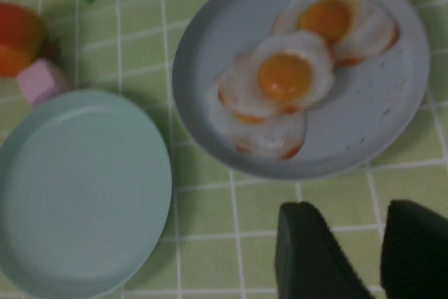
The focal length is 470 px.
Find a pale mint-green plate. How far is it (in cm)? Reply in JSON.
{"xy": [79, 190], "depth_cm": 41.4}
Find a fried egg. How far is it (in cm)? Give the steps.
Location: (334, 12)
Opposite edges: (291, 1), (389, 48)
Apparent span = sqrt((389 - 291)^2 + (48 - 1)^2) = 109 px
Physical span: about 8.4 cm
Depth = focal length * physical span / apparent span = 470 * 8.4 / 109 = 36.2 cm
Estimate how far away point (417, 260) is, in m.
0.102
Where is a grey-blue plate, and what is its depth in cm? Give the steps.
Location: (359, 119)
Opposite edges: (173, 69), (428, 69)
Apparent span = 428 - 173 = 255 px
Physical span: about 18.6 cm
Depth = focal length * physical span / apparent span = 470 * 18.6 / 255 = 34.3 cm
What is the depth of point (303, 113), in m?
0.351
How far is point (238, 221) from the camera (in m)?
0.351
